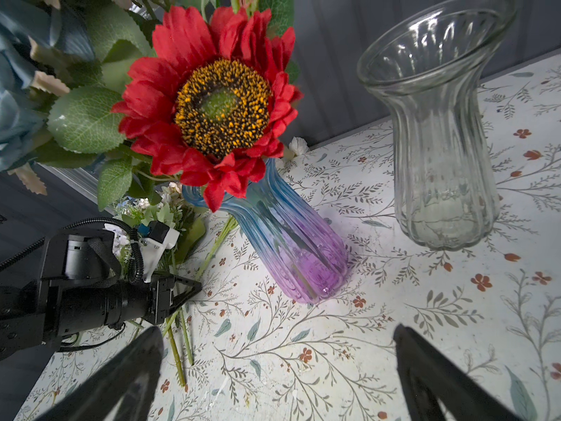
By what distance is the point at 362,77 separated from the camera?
7.14 inches

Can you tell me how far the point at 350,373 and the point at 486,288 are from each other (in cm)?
16.4

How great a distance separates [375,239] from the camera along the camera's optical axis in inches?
13.26

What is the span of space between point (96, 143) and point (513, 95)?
1.724ft

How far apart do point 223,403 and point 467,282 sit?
1.066ft

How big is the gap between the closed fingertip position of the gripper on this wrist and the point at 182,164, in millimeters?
83

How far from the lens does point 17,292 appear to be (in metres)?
0.281

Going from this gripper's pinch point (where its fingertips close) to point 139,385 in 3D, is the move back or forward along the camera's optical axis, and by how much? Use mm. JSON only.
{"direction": "back", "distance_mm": 20}

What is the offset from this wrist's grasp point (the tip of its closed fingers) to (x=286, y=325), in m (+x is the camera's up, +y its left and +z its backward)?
(-0.101, -0.009, -0.235)

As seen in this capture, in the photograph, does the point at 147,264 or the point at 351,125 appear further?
the point at 351,125

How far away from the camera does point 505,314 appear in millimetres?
226

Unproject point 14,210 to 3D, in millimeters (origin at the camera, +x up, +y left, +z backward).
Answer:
(0, 711, -628)

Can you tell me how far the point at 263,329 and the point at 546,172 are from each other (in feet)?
1.307

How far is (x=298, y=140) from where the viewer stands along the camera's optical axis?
0.552 metres

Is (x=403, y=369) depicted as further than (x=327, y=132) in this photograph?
No

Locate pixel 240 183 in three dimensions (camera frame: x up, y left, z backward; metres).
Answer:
(0.012, 0.019, -0.112)

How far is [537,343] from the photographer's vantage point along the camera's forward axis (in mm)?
205

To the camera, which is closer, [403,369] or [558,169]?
[403,369]

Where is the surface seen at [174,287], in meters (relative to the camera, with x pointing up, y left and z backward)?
(-0.127, 0.187, -0.420)

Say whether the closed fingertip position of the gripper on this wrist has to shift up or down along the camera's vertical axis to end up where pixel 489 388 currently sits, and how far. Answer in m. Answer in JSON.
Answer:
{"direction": "down", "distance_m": 0.094}

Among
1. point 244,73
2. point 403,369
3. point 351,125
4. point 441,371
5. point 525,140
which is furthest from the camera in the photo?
point 351,125

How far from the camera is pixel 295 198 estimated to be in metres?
0.262

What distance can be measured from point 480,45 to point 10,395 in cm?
99.6

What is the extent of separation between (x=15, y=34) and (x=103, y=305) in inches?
11.55

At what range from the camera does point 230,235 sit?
0.512 metres

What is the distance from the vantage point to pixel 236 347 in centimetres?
35.1

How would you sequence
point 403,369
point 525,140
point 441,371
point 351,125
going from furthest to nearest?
point 351,125, point 525,140, point 403,369, point 441,371
